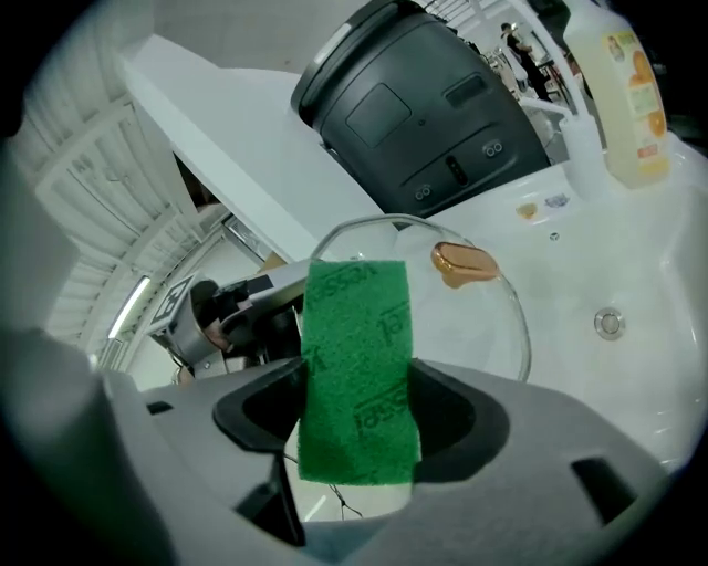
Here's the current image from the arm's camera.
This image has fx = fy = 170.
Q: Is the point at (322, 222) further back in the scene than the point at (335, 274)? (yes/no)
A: yes
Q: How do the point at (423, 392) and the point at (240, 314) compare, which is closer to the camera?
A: the point at (423, 392)
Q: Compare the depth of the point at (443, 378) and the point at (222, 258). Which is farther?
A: the point at (222, 258)
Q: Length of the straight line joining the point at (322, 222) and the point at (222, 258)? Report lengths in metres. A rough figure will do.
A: around 3.31 meters
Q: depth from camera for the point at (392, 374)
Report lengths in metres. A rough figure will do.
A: around 0.08 meters
